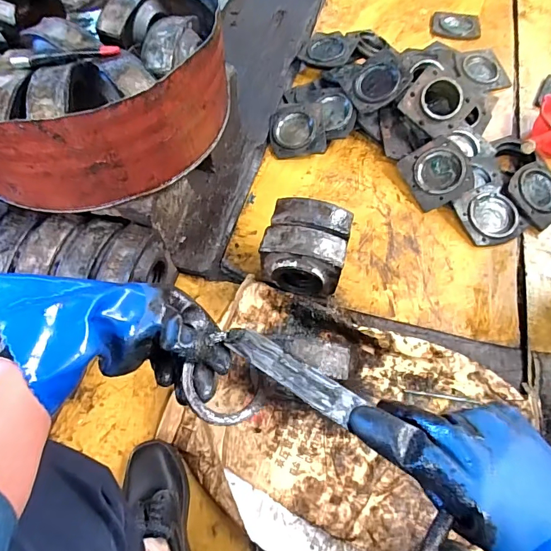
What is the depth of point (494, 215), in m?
0.959
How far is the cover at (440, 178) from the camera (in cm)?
100.1
